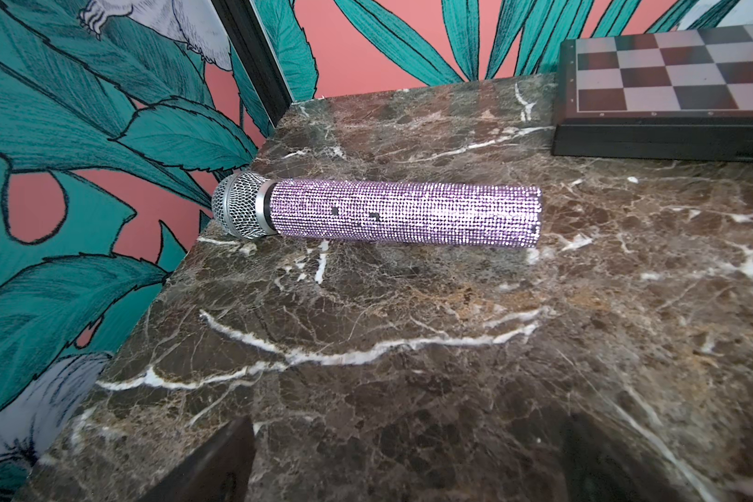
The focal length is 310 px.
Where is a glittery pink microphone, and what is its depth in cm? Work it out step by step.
Position in the image: (369, 211)
Endpoints: (212, 202), (539, 220)
Span in the image = sqrt((539 - 212)^2 + (220 - 202)^2) = 327 px
Physical span: about 22.6 cm
Depth = focal length * physical span / span in the image = 310 * 22.6 / 327 = 21.4 cm
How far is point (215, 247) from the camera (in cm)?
26.8
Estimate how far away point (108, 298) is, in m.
0.26
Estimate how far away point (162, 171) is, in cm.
29.8
